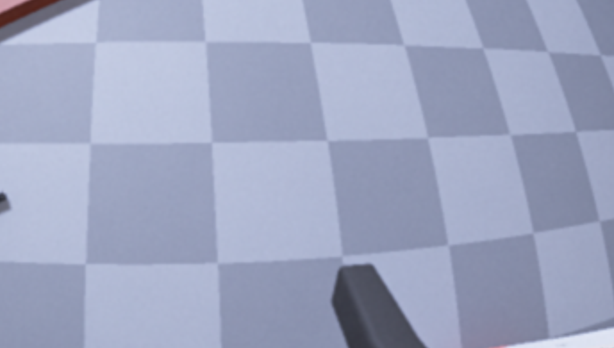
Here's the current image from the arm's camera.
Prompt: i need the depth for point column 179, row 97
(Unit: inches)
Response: 8.0

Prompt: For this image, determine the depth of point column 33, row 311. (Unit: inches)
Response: 6.3

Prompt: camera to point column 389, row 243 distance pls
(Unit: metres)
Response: 0.205

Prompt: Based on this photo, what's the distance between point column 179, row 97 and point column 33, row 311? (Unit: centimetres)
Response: 10.1

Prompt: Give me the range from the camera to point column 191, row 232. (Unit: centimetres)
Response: 18.6

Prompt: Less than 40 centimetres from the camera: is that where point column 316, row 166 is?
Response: Yes.

